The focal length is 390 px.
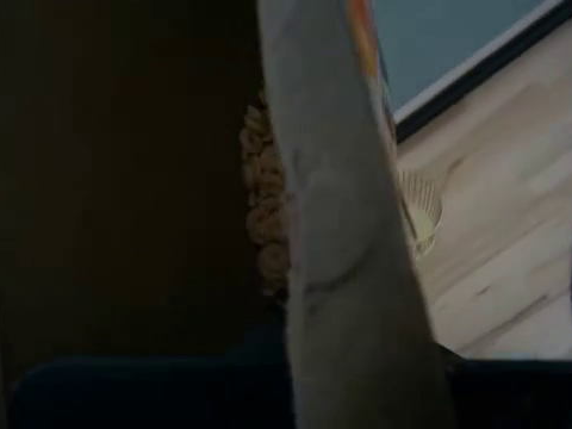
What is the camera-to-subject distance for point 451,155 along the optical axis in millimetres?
486

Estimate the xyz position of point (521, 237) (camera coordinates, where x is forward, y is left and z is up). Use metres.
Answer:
(0.432, -0.266, -0.026)

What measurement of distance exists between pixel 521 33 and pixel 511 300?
353 millimetres

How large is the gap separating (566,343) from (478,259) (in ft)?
0.38

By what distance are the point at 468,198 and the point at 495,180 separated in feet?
0.12

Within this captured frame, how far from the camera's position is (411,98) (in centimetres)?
52.6

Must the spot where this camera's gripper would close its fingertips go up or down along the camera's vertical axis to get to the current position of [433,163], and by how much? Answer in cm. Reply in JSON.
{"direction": "up", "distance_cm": 8.4}

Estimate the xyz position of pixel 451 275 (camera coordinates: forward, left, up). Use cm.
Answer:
(44.1, -18.9, -7.0)

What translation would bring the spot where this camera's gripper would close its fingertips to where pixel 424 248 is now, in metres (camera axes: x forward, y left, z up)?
(0.350, -0.155, -0.021)

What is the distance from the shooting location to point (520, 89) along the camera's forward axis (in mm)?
488

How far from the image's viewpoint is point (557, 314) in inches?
15.70

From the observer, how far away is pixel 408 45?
0.55 m

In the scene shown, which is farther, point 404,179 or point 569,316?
point 404,179

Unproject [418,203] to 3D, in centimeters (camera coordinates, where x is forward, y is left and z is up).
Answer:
(47.9, -16.5, 1.4)

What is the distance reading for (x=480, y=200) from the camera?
1.504 ft

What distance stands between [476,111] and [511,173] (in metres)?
0.10

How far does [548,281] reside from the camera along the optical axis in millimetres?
410

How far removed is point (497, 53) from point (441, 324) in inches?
14.36

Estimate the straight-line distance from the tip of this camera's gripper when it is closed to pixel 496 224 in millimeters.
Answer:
408

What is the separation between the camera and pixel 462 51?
0.52m

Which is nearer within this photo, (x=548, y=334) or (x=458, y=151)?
(x=548, y=334)

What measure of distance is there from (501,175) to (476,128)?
71 mm

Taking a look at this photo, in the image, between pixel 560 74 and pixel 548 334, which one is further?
pixel 560 74

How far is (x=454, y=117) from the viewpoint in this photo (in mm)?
502
